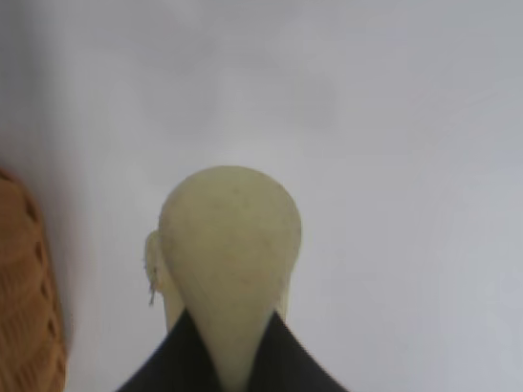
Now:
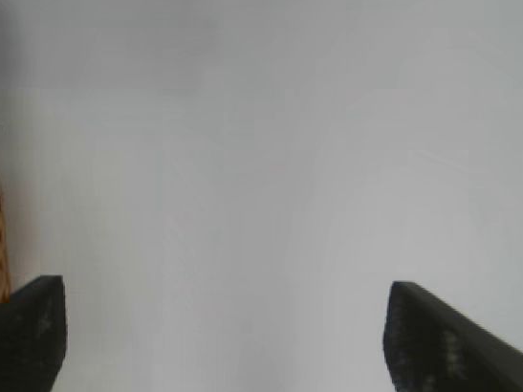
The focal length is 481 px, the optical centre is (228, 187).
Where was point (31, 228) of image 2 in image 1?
[77, 241]
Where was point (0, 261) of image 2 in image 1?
[40, 284]
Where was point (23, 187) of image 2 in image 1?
[64, 190]
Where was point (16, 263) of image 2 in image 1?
[64, 284]
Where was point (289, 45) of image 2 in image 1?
out of view
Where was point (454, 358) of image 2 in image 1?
on the gripper
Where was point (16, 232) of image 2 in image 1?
[61, 246]
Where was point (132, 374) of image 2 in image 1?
out of view
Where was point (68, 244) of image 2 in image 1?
[123, 258]
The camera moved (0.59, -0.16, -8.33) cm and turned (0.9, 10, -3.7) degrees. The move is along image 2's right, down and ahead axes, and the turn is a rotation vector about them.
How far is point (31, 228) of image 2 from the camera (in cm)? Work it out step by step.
Match in image 1: (77, 241)
Lens distortion: small
Corrected for the turn = (77, 241) rotated by (-0.9, -10, 3.7) degrees = (-26, 240)
Disparity in x = -26 − 31 = -57 px
Pixels from centre = -26 − 228 = -254 px
Depth = (focal length × move right − pixels from centre × move ahead) ÷ disparity = (481 × 0.59 − (-254) × (-8.33)) ÷ (-57) = (283.79 − 2115.82) ÷ (-57) = -1832.03 ÷ (-57) = 32.1 cm
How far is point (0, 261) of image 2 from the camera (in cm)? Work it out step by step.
Match in image 1: (40, 284)
Lens distortion: small
Corrected for the turn = (40, 284) rotated by (-0.9, -10, 3.7) degrees = (-73, 285)
Disparity in x = -73 − 0 = -73 px
Pixels from centre = -73 − 228 = -301 px
Depth = (focal length × move right − pixels from centre × move ahead) ÷ disparity = (481 × 0.59 − (-301) × (-8.33)) ÷ (-73) = (283.79 − 2507.33) ÷ (-73) = -2223.54 ÷ (-73) = 30.5 cm
